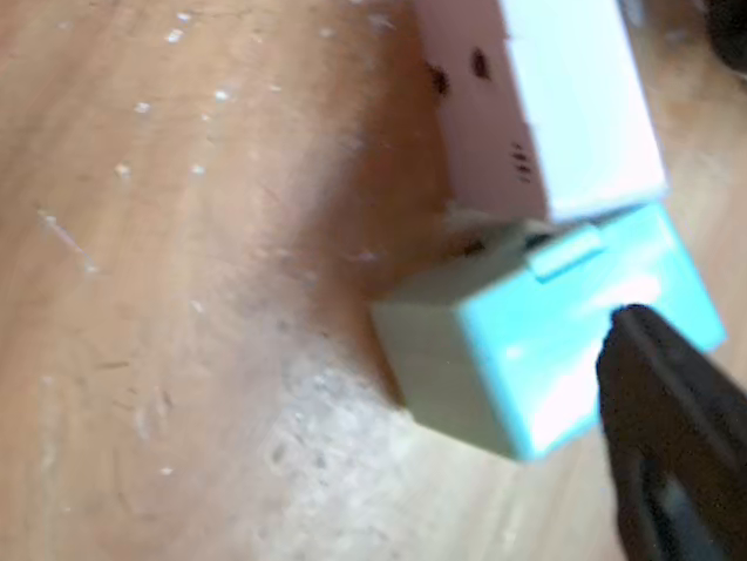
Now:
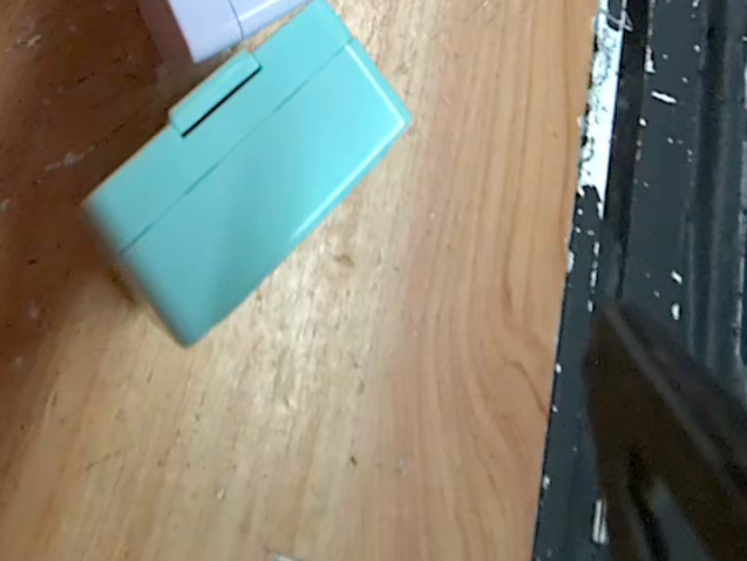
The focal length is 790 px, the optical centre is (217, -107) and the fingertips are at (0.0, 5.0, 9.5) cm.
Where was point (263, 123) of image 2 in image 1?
[600, 295]
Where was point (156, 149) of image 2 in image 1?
[518, 286]
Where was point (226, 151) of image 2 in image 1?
[573, 309]
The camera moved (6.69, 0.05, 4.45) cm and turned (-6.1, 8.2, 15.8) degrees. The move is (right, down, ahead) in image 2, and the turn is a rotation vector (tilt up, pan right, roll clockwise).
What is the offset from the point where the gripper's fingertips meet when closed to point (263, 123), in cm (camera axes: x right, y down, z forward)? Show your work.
Match in image 1: (600, 295)
Lens distortion: small
Corrected for the turn = (600, 295) rotated by (6.1, -8.2, -15.8) degrees = (531, 83)
Disparity in x = 531 - 263 = 268 px
Pixels from centre = 531 - 217 = 314 px
Depth = (focal length × move right - pixels from centre × move ahead) / disparity = (790 × 6.69 - 314 × 4.45) / 268 = (5285.1 - 1397.3) / 268 = 3887.8 / 268 = 14.5 cm
Right of the camera ≈ 0.8 cm
Down from the camera ≈ 4.0 cm
From the fingertips = (right, down, depth) - fingertips = (0.8, 4.0, 14.5) - (0.0, 5.0, 9.5) = (0.8, -1.0, 5.0) cm
If I closed now, would that point be between the fingertips? no
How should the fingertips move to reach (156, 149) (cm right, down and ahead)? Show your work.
Match in image 1: (518, 286)
Lens distortion: small
Corrected for the turn = (518, 286) rotated by (6.1, -8.2, -15.8) degrees = (462, 99)
Disparity in x = 462 - 156 = 306 px
Pixels from centre = 462 - 217 = 245 px
Depth = (focal length × move right - pixels from centre × move ahead) / disparity = (790 × 6.69 - 245 × 4.45) / 306 = (5285.1 - 1090.25) / 306 = 4194.85 / 306 = 13.7 cm
Right of the camera ≈ -1.1 cm
Down from the camera ≈ 4.2 cm
From the fingertips = (right, down, depth) - fingertips = (-1.1, 4.2, 13.7) - (0.0, 5.0, 9.5) = (-1.1, -0.8, 4.2) cm
If I closed now, would that point be between the fingertips? no
